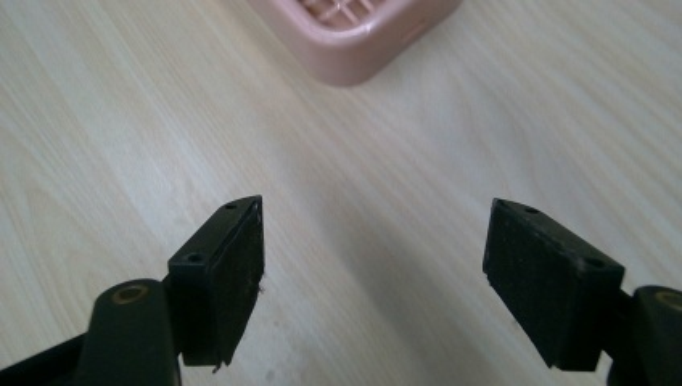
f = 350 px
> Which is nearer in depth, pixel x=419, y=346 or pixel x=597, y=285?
pixel x=597, y=285
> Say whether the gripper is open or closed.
The gripper is open.
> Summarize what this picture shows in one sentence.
A black two-fingered gripper is held over a pale wood-grain surface, with part of a pink plastic item with a grid inside visible at the top.
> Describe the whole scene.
Two black gripper fingers reach in from the lower left and lower right over a light wood-grain surface. At the top, partly cut off by the edge of the photo, is a pink plastic object with rounded corners and a grid-like inside. The surface between the fingers is empty.
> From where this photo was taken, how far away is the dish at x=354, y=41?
about 130mm
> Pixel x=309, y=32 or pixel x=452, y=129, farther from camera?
pixel x=452, y=129
